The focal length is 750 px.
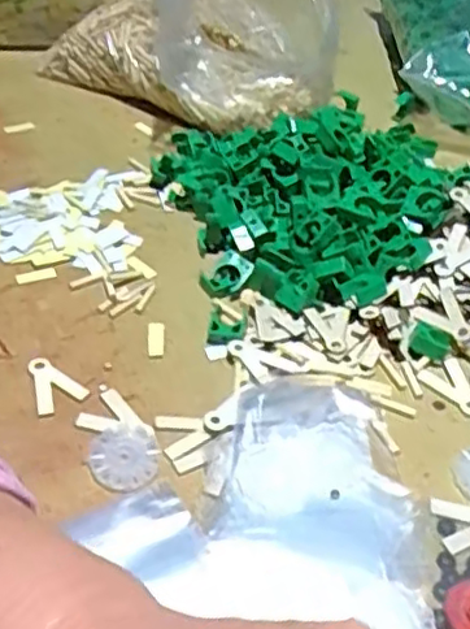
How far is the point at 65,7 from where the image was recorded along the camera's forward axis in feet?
2.495

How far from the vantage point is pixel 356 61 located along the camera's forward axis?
34.29 inches

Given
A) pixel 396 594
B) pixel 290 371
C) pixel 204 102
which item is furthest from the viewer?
pixel 204 102

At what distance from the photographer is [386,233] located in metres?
0.545

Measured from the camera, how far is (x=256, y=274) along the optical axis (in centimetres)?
53.4

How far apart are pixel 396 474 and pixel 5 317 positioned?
0.270 m

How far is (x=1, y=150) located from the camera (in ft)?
2.127

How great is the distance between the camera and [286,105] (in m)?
0.706

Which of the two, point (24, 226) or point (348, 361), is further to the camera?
point (24, 226)

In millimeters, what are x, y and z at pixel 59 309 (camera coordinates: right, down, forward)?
(-120, -4, 516)

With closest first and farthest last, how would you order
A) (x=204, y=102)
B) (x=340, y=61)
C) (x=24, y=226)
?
(x=24, y=226), (x=204, y=102), (x=340, y=61)

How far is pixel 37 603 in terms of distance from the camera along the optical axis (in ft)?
0.706

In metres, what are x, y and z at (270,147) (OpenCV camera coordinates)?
(0.028, -0.134, 0.594)

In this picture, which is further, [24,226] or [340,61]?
[340,61]

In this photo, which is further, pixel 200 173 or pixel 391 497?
pixel 200 173

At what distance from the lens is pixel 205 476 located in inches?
16.86

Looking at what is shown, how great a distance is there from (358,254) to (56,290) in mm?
216

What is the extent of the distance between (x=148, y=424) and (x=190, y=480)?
0.146 ft

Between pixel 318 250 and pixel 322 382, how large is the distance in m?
0.107

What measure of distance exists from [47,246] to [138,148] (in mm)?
169

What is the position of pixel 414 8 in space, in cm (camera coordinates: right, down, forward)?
(19.4, -33.0, 79.1)

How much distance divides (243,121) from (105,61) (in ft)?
0.530

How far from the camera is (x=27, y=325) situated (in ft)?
1.648
